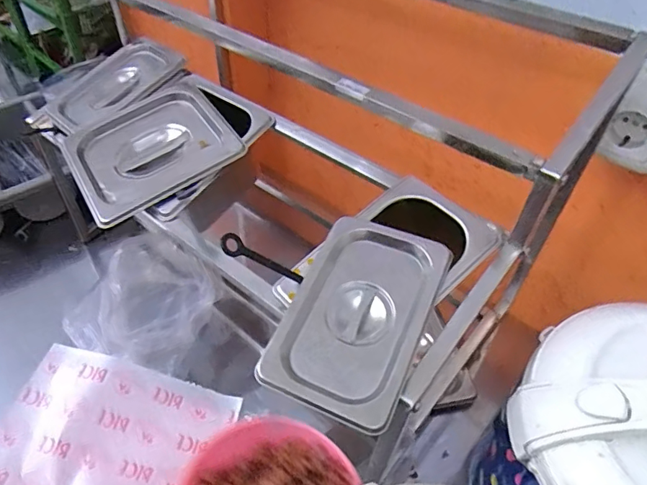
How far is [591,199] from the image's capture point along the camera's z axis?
2.042 ft

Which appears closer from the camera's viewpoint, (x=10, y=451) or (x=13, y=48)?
(x=10, y=451)

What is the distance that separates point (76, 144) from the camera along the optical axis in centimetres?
55.4

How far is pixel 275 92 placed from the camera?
2.689 feet

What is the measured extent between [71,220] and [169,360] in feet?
1.120

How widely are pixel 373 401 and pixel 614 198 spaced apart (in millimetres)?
423

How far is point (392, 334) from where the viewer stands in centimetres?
39.6

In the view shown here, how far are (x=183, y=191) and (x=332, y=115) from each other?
40.0 cm

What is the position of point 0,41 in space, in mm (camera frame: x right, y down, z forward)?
(-849, -529, 1229)

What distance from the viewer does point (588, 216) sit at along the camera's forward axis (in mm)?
635

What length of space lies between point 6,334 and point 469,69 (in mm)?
845

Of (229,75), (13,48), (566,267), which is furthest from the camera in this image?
(13,48)

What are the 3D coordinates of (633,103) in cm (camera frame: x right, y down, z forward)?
(29.6, -13.3, 48.6)

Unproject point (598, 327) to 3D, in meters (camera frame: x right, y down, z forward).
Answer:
(0.226, 0.070, 0.415)

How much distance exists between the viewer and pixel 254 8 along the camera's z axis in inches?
29.42

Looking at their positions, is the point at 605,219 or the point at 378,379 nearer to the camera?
the point at 378,379

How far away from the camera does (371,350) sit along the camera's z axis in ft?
1.287

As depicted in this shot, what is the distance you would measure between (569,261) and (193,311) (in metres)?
0.504

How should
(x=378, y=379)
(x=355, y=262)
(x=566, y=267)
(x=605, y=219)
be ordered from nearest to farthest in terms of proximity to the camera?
(x=378, y=379)
(x=355, y=262)
(x=605, y=219)
(x=566, y=267)

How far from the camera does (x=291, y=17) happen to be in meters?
0.750

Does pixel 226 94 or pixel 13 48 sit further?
pixel 13 48

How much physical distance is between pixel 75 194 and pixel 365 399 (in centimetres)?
61.2

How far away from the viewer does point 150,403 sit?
56.2 centimetres
